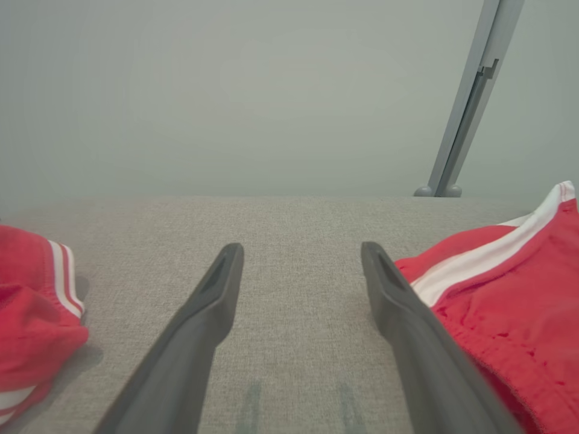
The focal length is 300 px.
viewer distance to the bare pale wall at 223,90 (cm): 54.7
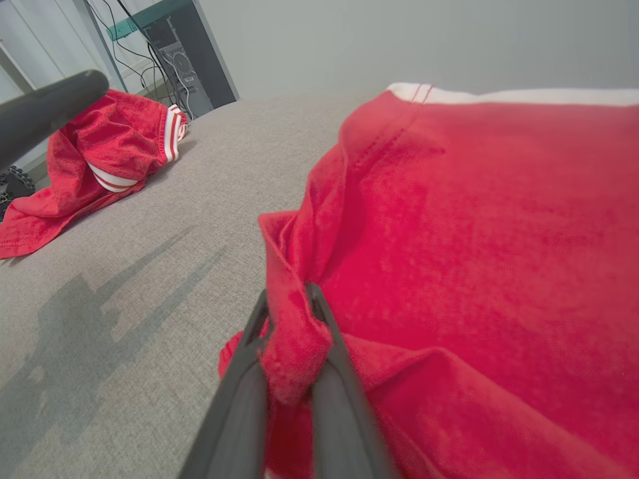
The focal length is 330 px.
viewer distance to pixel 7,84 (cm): 185.5
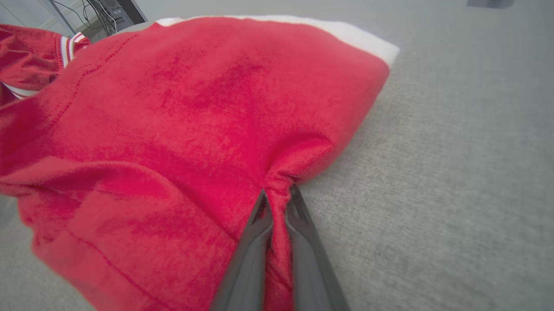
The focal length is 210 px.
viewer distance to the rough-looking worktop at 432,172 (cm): 9.6
